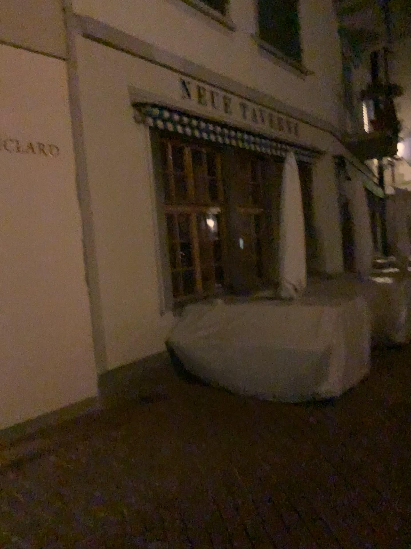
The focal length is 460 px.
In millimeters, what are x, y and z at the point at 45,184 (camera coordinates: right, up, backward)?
(-1392, 732, -4008)

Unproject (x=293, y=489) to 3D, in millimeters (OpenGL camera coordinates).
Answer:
(553, -1371, -2863)

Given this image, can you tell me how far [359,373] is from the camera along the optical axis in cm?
479

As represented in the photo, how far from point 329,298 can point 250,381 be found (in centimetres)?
122

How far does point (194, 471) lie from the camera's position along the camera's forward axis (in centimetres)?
311

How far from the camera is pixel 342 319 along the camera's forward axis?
4.29 m

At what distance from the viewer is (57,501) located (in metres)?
2.79

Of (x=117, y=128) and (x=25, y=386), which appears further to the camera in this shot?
(x=117, y=128)

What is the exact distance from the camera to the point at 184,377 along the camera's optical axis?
16.3 ft

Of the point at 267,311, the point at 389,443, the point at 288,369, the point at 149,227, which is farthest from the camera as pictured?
the point at 149,227

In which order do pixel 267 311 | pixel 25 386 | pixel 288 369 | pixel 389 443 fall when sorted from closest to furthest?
pixel 389 443, pixel 25 386, pixel 288 369, pixel 267 311

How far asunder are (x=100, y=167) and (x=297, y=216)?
79.8 inches

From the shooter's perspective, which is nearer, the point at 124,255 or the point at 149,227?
the point at 124,255

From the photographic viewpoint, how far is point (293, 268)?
467 centimetres

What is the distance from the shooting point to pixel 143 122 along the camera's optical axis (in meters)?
4.97

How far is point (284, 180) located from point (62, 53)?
2.42 metres

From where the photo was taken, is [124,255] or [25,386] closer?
[25,386]

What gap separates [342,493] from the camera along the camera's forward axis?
2.82 metres

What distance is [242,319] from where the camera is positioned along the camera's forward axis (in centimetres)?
472

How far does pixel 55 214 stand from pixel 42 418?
69.5 inches

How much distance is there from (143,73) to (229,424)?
3695 mm

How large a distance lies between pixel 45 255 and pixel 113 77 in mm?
1979

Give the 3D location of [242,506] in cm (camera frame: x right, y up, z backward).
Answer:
(22, -139, -269)
